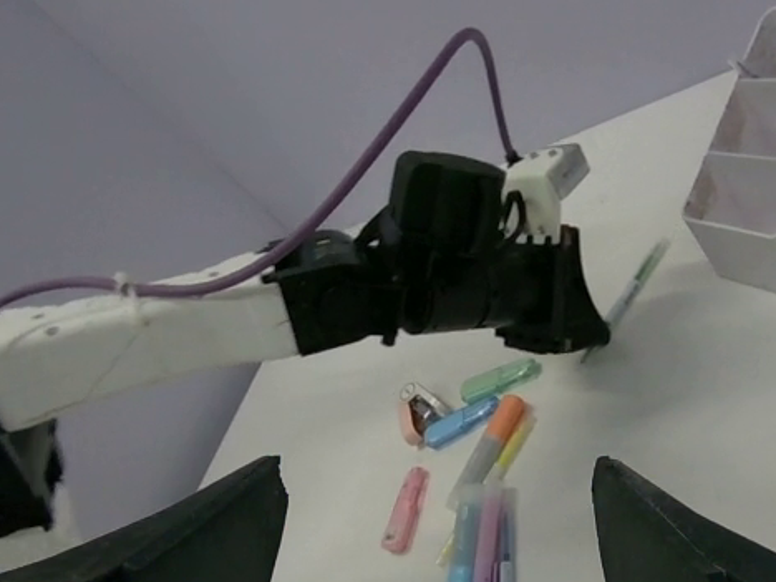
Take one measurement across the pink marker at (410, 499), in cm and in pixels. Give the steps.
Actual size ≈ 8.5 cm
Endpoints: (393, 551), (421, 467)
Size in pixels = √((421 − 393)² + (551 − 467)²) = 89 px
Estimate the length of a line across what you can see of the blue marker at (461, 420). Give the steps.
Actual size ≈ 8.4 cm
Endpoints: (424, 442), (498, 400)
Size in pixels = √((498 − 424)² + (442 − 400)²) = 85 px
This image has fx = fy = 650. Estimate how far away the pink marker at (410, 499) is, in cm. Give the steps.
Distance = focal length × actual size ÷ size in pixels = 650 × 8.5 ÷ 89 = 62.1 cm
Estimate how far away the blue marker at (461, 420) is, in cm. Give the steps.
Distance = focal length × actual size ÷ size in pixels = 650 × 8.4 ÷ 85 = 64.2 cm
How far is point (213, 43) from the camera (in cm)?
84.8
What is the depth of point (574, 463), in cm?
52.7
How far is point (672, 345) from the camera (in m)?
0.530
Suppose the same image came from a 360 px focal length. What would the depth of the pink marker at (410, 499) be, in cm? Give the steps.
Distance = focal length × actual size ÷ size in pixels = 360 × 8.5 ÷ 89 = 34.4 cm
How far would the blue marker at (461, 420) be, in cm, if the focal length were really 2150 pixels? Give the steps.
Distance = focal length × actual size ÷ size in pixels = 2150 × 8.4 ÷ 85 = 212.5 cm
